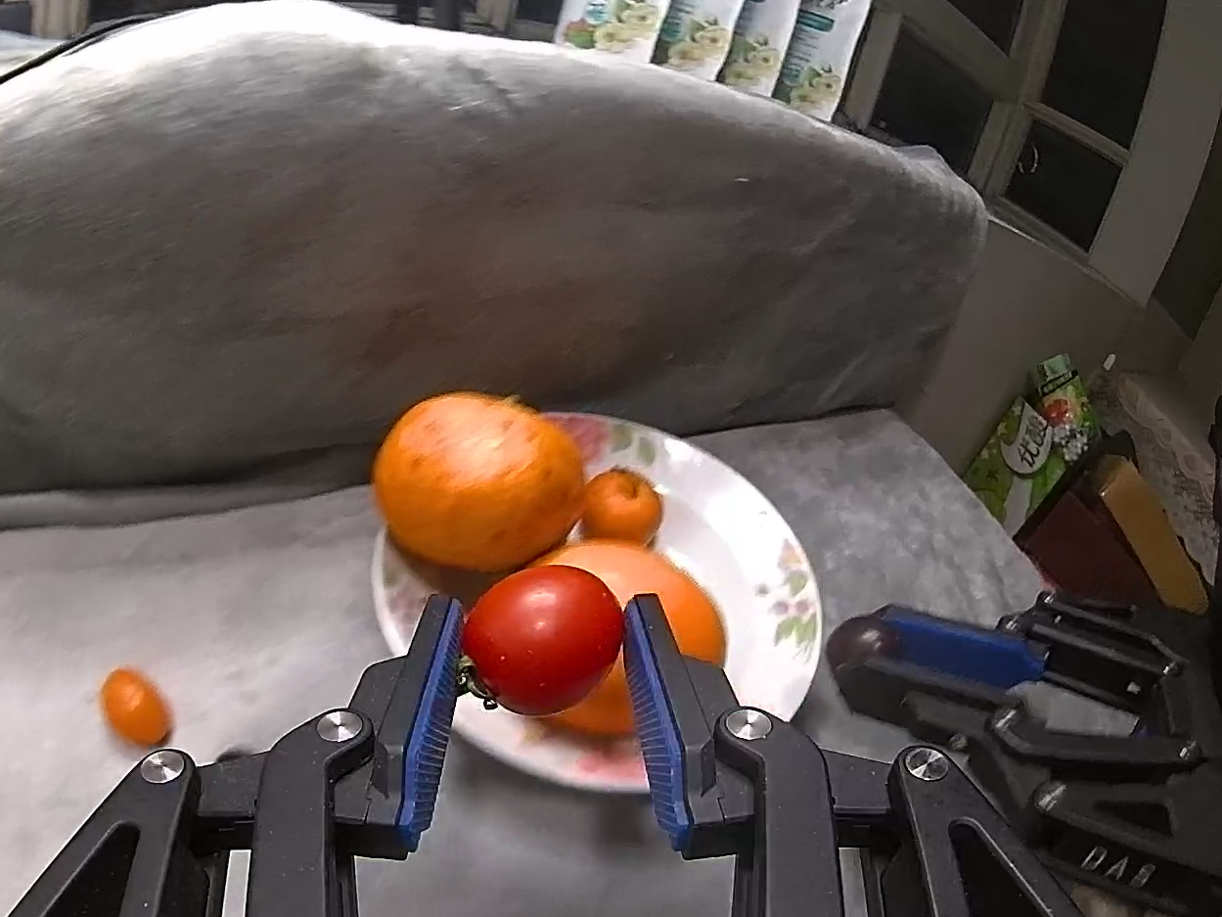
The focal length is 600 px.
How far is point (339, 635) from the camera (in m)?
0.214
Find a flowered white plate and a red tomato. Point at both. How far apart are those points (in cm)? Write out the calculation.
Flowered white plate: pixel (721, 532), depth ≈ 27.2 cm
Red tomato: pixel (542, 638), depth ≈ 11.0 cm
Gap across the image ≈ 8.3 cm
Depth gap = 27.2 − 11.0 = 16.2 cm
Distance = √(gap across the image² + depth gap²) = √(8.3² + 16.2²) = 18.2 cm
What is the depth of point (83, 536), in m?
0.212
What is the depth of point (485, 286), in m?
0.226
